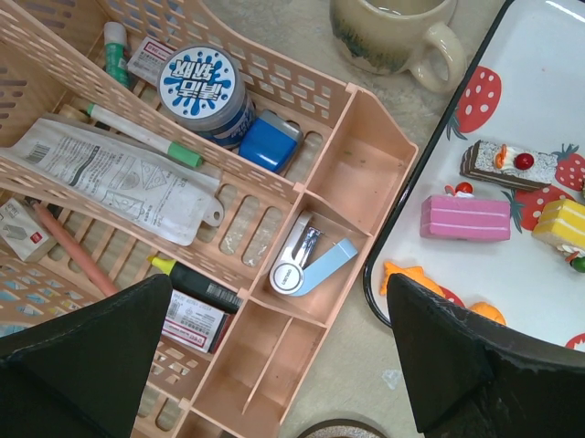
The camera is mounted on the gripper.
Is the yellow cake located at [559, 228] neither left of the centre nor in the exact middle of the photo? yes
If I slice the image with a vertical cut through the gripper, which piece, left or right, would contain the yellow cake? right
